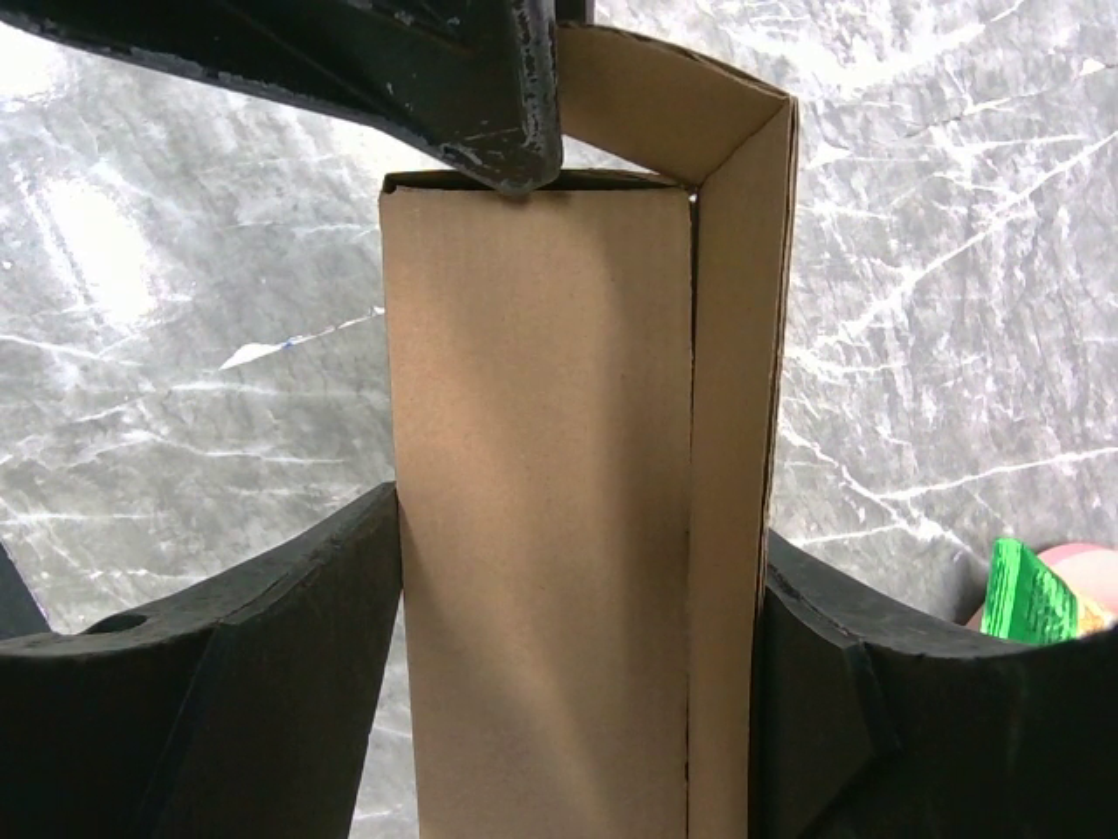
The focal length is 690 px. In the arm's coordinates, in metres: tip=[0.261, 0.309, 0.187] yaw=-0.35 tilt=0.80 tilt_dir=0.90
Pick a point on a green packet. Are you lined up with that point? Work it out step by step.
Green packet: at (1035, 607)
Spot straight below the gripper: (547, 500)
Offset right in the picture ≈ 0.312 m
Offset up in the picture ≈ -0.114 m
Picture right, in the arm's axes = (cos(yaw), sin(yaw)) = (cos(-0.35), sin(-0.35)) = (0.939, -0.343)
Picture up, in the arm's axes = (-sin(yaw), cos(yaw)) = (0.343, 0.939)
Move = offset right * picture right + offset up * picture up = 0.312 * (0.939, -0.343) + (-0.114) * (0.343, 0.939) = (0.254, -0.214) m
Goal = tip + move = (0.261, 0.309) + (0.254, -0.214) = (0.515, 0.095) m
Distance to move = sqrt(0.254^2 + (-0.214)^2) = 0.332 m
Lined up (within 0.02 m)? 0.332 >= 0.02, so no
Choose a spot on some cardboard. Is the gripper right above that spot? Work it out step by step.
Cardboard: at (584, 327)
Spot straight below the gripper: (547, 500)
Offset right in the picture ≈ 0.005 m
Offset up in the picture ≈ 0.037 m
Picture right, in the arm's axes = (cos(yaw), sin(yaw)) = (cos(-0.35), sin(-0.35)) = (0.939, -0.343)
Picture up, in the arm's axes = (-sin(yaw), cos(yaw)) = (0.343, 0.939)
Move = offset right * picture right + offset up * picture up = 0.005 * (0.939, -0.343) + 0.037 * (0.343, 0.939) = (0.017, 0.033) m
Goal = tip + move = (0.261, 0.309) + (0.017, 0.033) = (0.278, 0.342) m
Distance to move = sqrt(0.017^2 + 0.033^2) = 0.037 m
Lined up (within 0.02 m)? 0.037 >= 0.02, so no
